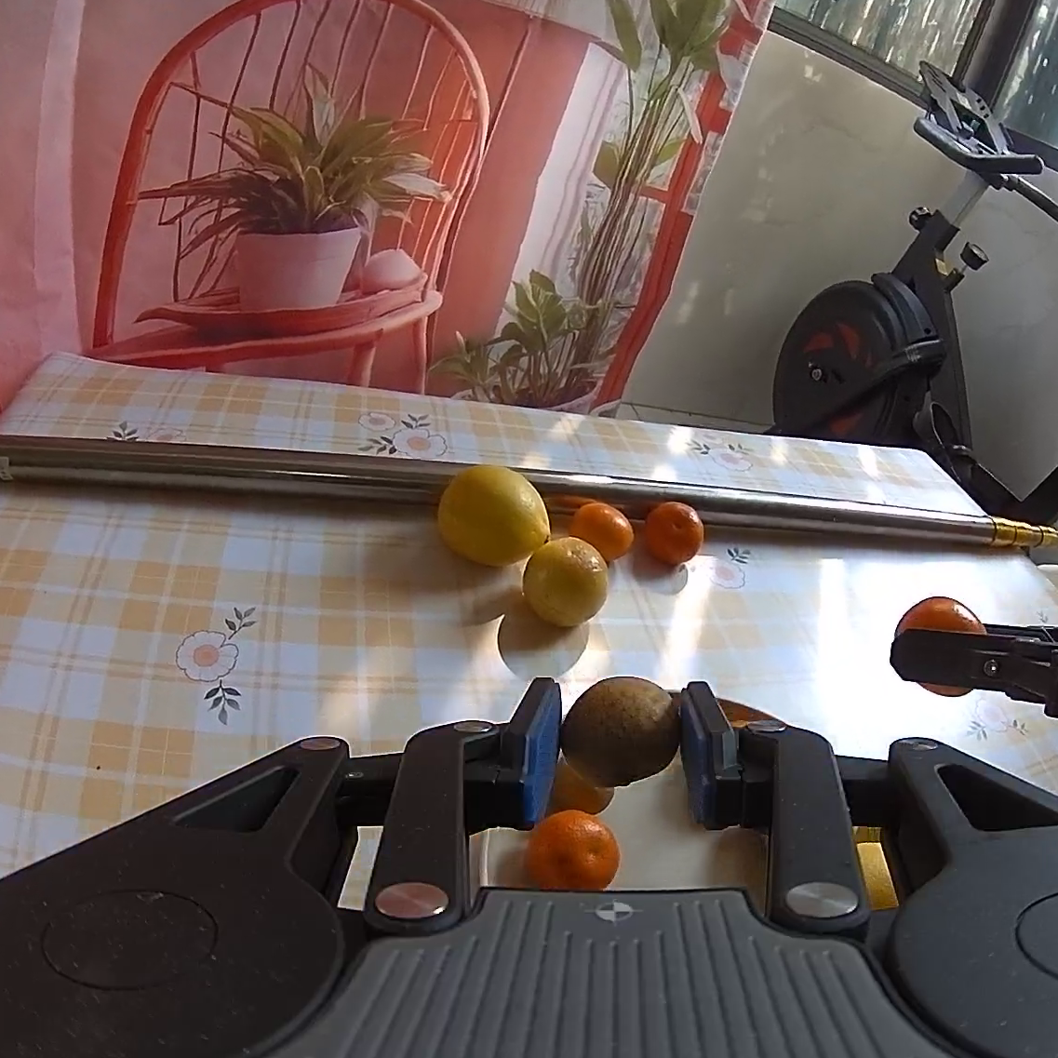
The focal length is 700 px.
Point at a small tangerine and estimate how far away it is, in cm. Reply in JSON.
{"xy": [574, 849], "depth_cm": 23.9}
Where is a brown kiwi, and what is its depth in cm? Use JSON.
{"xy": [621, 730], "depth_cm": 13.9}
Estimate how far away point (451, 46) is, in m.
0.56
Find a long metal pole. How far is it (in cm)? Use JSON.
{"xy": [258, 465], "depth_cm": 36.4}
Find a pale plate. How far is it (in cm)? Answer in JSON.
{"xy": [676, 861], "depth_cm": 27.9}
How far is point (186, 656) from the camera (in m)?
0.28
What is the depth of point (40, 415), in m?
0.36
